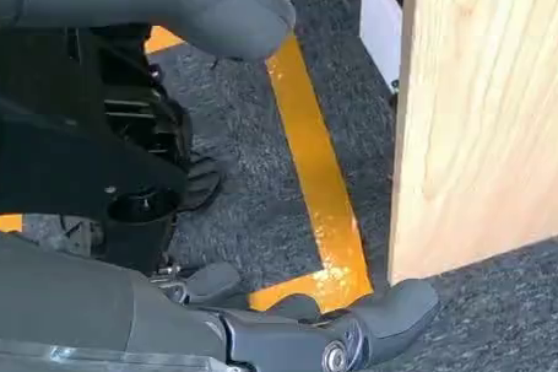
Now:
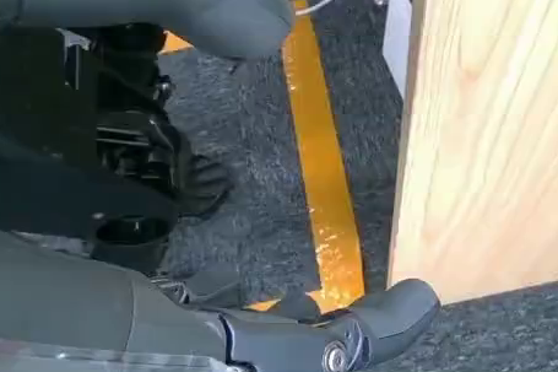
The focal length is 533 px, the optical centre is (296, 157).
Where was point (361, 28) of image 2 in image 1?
[336, 15]
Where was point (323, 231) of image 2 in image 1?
[319, 213]
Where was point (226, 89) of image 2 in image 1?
[208, 84]
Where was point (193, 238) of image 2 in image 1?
[190, 233]
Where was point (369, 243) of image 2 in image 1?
[366, 220]
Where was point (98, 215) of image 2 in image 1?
[110, 189]
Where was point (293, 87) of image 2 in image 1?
[276, 77]
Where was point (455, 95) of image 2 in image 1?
[451, 33]
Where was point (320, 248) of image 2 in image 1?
[318, 230]
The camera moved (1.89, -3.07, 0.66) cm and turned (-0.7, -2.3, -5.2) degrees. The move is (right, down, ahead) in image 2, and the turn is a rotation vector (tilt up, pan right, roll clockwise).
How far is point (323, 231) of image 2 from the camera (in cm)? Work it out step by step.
Match in image 1: (319, 213)
Lens distortion: small
With the camera's turn undone = (319, 213) rotated by (0.7, 2.3, 5.2) degrees = (336, 209)
Shift in y = 209 - 231 = -22 px
Pixels from centre = 209 - 157 = 52 px
Depth = (focal length * move down - pixels from centre * move ahead) / shift = (533 * (-3.07) - 52 * 0.66) / (-22) = (-1636.31 - 34.32) / (-22) = -1670.63 / (-22) = 75.9 cm
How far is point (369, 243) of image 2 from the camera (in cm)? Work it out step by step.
Match in image 1: (366, 220)
Lens distortion: small
With the camera's turn undone = (366, 220) rotated by (0.7, 2.3, 5.2) degrees = (382, 221)
Shift in y = 221 - 243 = -22 px
Pixels from centre = 221 - 157 = 64 px
Depth = (focal length * move down - pixels from centre * move ahead) / shift = (533 * (-3.07) - 64 * 0.66) / (-22) = (-1636.31 - 42.24) / (-22) = -1678.55 / (-22) = 76.3 cm
